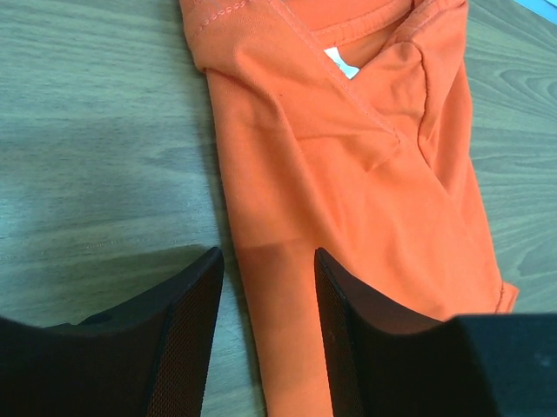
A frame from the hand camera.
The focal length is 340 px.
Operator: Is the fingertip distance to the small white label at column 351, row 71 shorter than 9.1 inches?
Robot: yes
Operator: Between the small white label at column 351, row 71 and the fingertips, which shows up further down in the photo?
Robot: the fingertips
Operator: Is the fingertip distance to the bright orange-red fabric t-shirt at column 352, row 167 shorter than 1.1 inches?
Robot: no
